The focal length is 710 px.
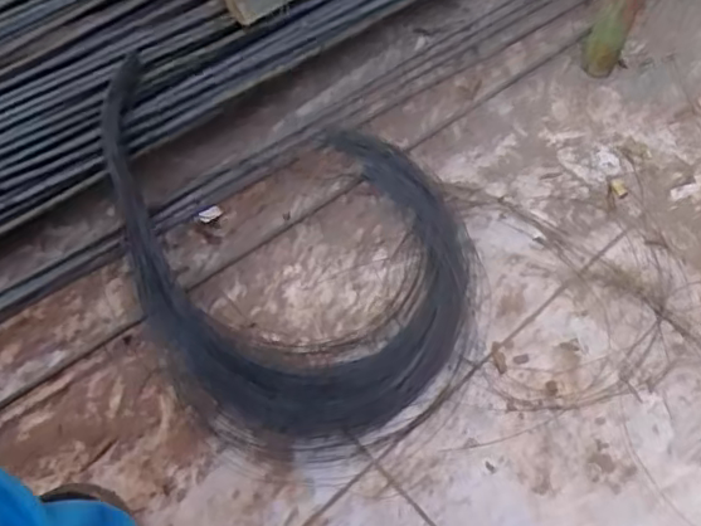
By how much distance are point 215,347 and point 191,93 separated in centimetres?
31.1

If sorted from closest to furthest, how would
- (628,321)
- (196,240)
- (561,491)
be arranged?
1. (561,491)
2. (628,321)
3. (196,240)

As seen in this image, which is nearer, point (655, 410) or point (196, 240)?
point (655, 410)

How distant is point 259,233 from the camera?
2.758ft

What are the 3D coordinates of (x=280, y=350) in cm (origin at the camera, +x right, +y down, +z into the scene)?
(-7.3, 9.1, 73.8)

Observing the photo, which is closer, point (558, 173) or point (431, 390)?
point (431, 390)

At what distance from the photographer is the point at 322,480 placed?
678 millimetres

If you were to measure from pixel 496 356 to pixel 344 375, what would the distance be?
0.159 meters

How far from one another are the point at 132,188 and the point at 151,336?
167mm

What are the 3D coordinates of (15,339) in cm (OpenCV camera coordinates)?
(-36.8, 8.4, 78.3)

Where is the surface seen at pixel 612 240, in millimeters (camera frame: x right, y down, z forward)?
(294, -25, 799)

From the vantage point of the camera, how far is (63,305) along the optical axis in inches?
31.50

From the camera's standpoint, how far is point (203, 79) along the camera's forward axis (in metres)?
0.841

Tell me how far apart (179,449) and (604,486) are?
1.357ft

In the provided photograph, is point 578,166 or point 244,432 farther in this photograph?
point 578,166

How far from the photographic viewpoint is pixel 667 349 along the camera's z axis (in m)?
0.728

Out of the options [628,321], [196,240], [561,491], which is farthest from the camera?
[196,240]

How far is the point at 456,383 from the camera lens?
0.721 m

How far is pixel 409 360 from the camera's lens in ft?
2.388

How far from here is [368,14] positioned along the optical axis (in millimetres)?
893

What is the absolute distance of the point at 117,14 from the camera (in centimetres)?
89.7

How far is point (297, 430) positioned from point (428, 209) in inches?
10.55

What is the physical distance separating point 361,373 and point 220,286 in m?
0.191
